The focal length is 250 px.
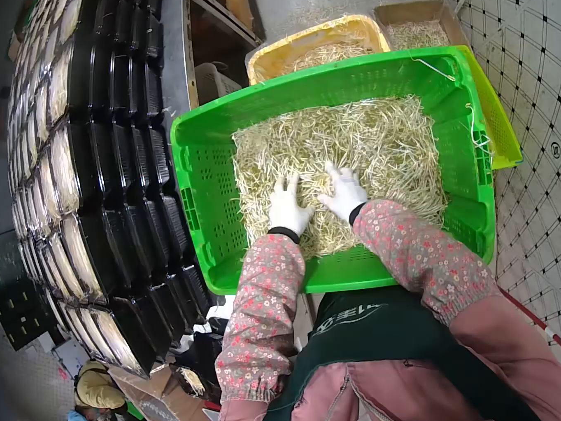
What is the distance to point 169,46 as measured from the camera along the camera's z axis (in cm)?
55.8

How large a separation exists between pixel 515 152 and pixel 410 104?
56.2 centimetres

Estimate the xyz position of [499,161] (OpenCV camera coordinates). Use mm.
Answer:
(812, -189, 672)

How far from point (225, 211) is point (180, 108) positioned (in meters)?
0.29

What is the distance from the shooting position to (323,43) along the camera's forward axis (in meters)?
0.69

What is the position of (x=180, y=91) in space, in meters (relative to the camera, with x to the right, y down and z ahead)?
(-0.266, -0.304, 0.568)

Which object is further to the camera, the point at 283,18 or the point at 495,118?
the point at 283,18

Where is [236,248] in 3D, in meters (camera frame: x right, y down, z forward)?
(-0.110, 0.093, 0.622)

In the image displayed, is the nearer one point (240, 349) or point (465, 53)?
point (240, 349)

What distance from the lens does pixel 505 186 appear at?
0.90m

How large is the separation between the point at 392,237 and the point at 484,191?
0.597ft

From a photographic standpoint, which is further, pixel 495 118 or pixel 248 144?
pixel 495 118

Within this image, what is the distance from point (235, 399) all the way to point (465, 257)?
13.46 inches

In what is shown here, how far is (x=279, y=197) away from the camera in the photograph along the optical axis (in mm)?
545

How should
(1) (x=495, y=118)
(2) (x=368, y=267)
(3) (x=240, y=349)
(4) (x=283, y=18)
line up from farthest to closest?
(4) (x=283, y=18)
(1) (x=495, y=118)
(2) (x=368, y=267)
(3) (x=240, y=349)

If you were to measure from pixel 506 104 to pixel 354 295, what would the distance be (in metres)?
1.02

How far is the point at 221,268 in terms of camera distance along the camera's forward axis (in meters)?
0.56

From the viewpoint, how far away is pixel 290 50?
27.99 inches

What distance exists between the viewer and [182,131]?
502 mm

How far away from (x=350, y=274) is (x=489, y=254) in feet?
0.90

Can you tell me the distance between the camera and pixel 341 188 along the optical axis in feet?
1.71

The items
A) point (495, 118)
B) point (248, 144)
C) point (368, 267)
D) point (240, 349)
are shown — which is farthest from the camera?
point (495, 118)

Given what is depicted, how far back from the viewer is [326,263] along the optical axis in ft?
1.79
